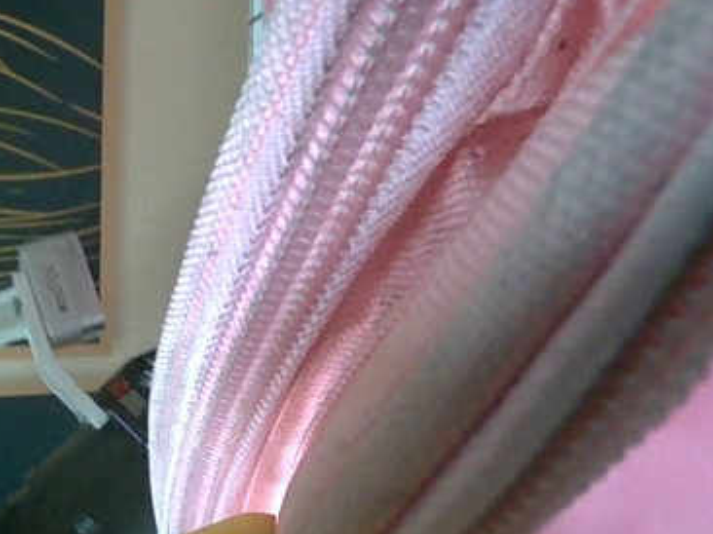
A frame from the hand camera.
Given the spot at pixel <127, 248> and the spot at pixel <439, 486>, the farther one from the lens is the spot at pixel <127, 248>.
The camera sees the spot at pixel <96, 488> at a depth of 28 centimetres.
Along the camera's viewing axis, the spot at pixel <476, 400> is 7 centimetres out.
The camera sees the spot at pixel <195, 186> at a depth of 68 centimetres.
